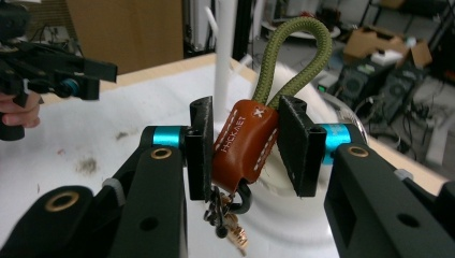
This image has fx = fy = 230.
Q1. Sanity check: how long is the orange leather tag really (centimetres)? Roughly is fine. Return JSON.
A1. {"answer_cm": 4}

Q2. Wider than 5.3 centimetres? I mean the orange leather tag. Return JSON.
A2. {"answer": false}

